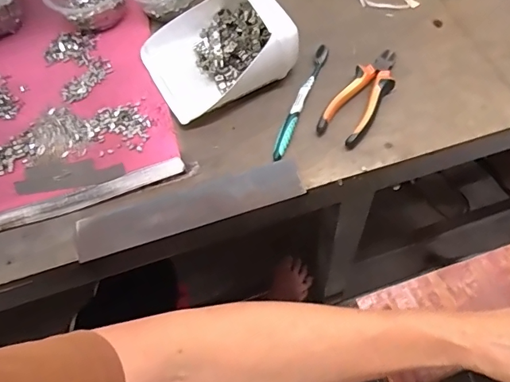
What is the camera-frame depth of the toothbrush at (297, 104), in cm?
55.7
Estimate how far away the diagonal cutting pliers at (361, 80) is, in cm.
55.1
